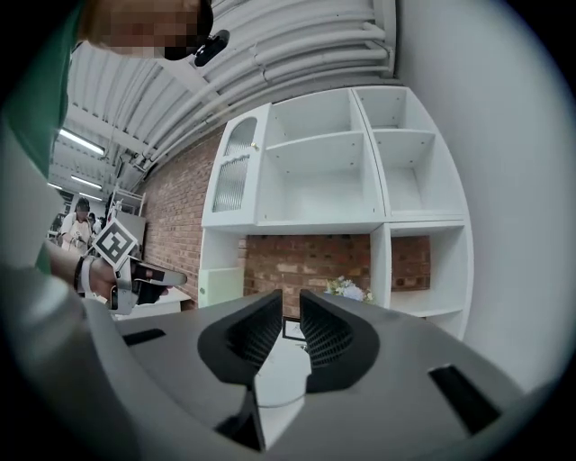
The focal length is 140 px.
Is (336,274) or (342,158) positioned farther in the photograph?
(336,274)

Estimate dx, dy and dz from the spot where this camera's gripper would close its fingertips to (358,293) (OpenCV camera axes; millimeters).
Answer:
(232, 172, 286)

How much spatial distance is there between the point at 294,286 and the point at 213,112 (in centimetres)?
189.0

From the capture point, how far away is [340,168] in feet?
2.095

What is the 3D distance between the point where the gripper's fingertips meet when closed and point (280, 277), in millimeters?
682

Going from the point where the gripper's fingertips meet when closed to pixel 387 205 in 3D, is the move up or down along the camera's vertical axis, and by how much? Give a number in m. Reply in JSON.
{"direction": "up", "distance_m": 0.110}

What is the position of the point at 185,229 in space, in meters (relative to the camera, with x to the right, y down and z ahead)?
(-1.034, 0.036, 1.159)

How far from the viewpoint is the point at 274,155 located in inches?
22.48

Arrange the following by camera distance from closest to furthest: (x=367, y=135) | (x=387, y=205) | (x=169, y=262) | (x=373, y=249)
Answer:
1. (x=387, y=205)
2. (x=367, y=135)
3. (x=373, y=249)
4. (x=169, y=262)

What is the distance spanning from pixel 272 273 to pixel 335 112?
3.210ft

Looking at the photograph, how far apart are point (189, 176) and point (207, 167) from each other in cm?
34.0

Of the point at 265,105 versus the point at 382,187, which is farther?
the point at 265,105

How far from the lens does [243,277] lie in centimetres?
72.1

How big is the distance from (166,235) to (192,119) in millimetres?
1407

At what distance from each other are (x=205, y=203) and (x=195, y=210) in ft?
2.460

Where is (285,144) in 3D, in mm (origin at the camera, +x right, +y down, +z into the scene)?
(-18, -329, 506)

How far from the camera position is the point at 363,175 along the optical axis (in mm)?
520

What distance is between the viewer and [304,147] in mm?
514

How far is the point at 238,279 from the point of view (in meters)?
0.685

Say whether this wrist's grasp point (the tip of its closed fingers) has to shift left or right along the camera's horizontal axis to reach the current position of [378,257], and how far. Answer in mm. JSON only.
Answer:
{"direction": "right", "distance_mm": 302}

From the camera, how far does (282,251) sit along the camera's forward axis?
76.5 centimetres

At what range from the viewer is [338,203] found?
63.5cm

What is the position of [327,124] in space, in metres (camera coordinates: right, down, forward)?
(0.221, -0.602, 0.690)

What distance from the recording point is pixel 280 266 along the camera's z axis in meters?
0.753

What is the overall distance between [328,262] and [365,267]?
190 mm

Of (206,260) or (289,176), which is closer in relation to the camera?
(206,260)

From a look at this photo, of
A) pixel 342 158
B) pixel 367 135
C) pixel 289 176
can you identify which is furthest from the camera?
pixel 289 176
